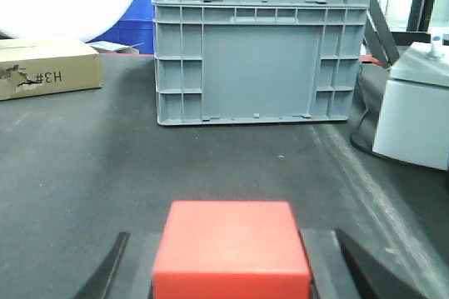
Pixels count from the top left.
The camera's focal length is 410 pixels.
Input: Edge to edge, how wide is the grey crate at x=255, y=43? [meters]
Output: 0.216 m
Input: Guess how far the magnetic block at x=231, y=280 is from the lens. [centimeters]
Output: 8.8 cm
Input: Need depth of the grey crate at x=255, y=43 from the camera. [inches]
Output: 30.1 in
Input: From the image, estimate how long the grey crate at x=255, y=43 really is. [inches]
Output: 15.1 in
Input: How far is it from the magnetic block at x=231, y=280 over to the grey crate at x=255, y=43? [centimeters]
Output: 71.2 cm
